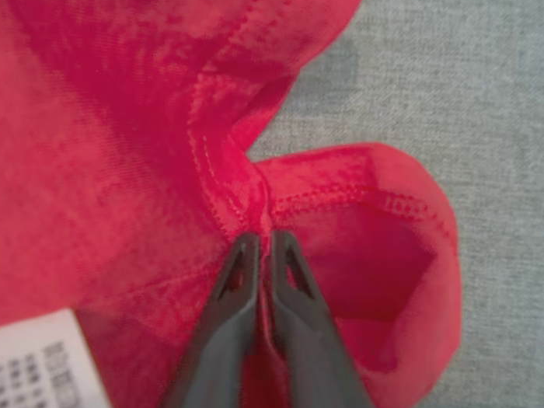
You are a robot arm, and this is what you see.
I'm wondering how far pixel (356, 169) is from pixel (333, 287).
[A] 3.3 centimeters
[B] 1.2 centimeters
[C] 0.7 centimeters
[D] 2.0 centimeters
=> [A]
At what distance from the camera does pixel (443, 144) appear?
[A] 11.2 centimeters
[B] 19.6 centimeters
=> [A]
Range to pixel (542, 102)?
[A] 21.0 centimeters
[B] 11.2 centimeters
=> [B]
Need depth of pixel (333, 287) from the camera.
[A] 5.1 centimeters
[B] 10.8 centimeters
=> [B]
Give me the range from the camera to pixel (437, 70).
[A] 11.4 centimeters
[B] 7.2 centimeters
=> [A]
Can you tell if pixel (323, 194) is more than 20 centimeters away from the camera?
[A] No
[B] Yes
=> [A]
